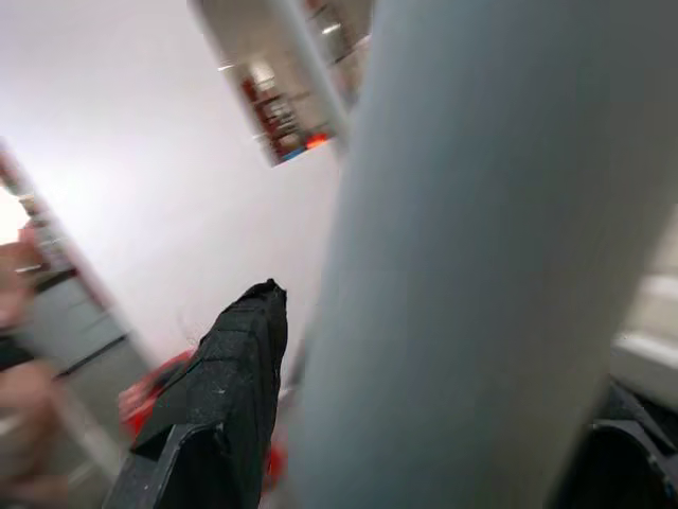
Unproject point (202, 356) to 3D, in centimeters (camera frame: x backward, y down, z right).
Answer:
(-7.4, 1.8, -2.3)

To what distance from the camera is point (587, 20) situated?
45mm

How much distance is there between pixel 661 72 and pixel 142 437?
0.077 m

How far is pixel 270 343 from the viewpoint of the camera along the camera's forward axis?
0.088 metres

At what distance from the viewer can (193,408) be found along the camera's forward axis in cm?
6.3

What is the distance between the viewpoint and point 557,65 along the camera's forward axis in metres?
0.047

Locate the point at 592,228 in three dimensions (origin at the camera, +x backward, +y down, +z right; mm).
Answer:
(-48, -3, 29)

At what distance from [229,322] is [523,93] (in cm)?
6.3

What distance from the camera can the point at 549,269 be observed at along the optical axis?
0.049m

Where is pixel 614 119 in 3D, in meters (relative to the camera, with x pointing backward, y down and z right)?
(-0.045, -0.014, 0.030)

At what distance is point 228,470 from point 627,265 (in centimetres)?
6.0

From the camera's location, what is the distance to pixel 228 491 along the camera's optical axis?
64 millimetres

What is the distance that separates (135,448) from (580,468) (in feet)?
0.212

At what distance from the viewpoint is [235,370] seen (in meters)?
0.070

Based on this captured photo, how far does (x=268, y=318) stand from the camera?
0.088m

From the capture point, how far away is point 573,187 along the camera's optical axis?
0.157 ft
